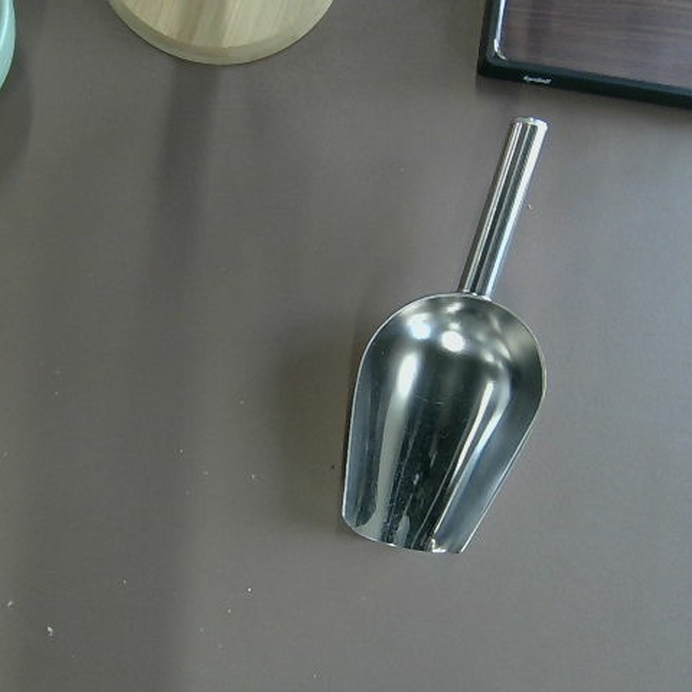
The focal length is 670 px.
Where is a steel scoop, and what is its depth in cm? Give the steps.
Position in the image: (450, 385)
Endpoints: (403, 308), (544, 367)
Apparent size = √((544 - 403)² + (367 - 308)²) = 153 px
Physical size ≈ 7.9 cm
Distance from the camera = focal length × physical size / apparent size = 670 × 7.9 / 153 = 34.6 cm
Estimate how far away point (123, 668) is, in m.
0.374
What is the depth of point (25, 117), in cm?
38.5
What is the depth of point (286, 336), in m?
0.385
